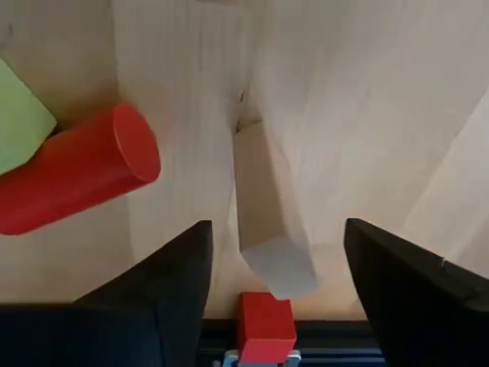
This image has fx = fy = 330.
Q1. In the picture, if the pale tan wooden bar slid a little to the left, would the sideways gap between the pale tan wooden bar and the red wooden cylinder at 67,169 widen?
(A) no
(B) yes
A1. (A)

Q2. Reading this photo left to right like a line of text, which comes first, the pale tan wooden bar or the red wooden cylinder at 67,169?
(A) the red wooden cylinder
(B) the pale tan wooden bar
A2. (A)

